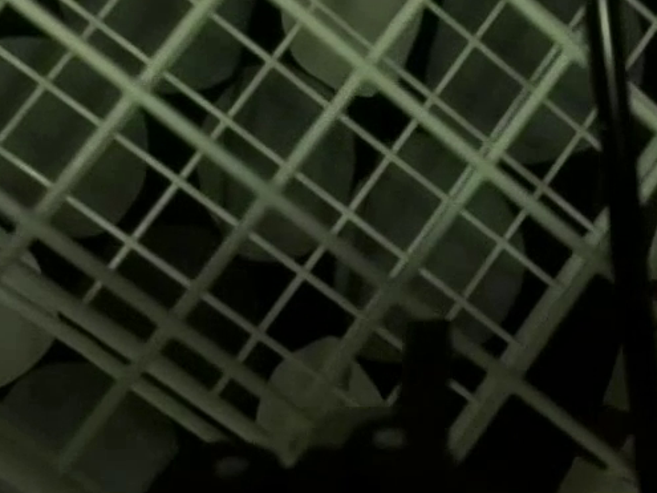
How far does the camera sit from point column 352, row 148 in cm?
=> 50.7 cm
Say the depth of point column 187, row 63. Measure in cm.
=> 49.2 cm
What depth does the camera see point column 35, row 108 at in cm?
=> 48.5 cm
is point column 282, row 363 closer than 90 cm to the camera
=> yes
